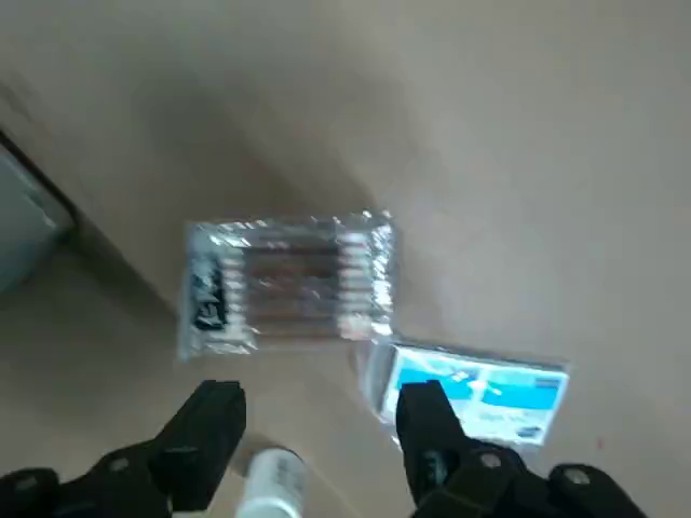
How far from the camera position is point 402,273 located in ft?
0.722

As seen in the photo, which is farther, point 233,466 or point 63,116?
point 233,466

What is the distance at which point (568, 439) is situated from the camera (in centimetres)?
25.1

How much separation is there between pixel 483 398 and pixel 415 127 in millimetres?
154

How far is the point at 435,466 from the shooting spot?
0.100m

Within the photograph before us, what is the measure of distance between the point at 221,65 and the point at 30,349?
0.184 meters

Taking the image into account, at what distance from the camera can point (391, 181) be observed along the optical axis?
207 mm

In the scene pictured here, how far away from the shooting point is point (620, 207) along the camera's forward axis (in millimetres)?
213

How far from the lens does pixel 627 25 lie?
7.49 inches

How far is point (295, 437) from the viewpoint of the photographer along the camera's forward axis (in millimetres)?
246

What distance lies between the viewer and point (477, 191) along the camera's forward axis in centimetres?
20.9

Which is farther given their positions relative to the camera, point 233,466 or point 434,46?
point 233,466

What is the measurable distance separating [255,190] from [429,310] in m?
0.110

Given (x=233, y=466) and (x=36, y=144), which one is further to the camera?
(x=233, y=466)

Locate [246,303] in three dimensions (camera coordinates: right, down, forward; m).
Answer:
(-0.054, 0.021, 0.222)

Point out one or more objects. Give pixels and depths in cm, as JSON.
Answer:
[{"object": "blue-and-white packet", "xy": [475, 391], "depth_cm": 23.6}, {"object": "small white medicine bottle", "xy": [270, 479], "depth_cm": 22.8}]

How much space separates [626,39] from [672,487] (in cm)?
26.6

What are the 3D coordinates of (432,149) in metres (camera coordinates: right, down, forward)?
(0.041, -0.056, 0.203)
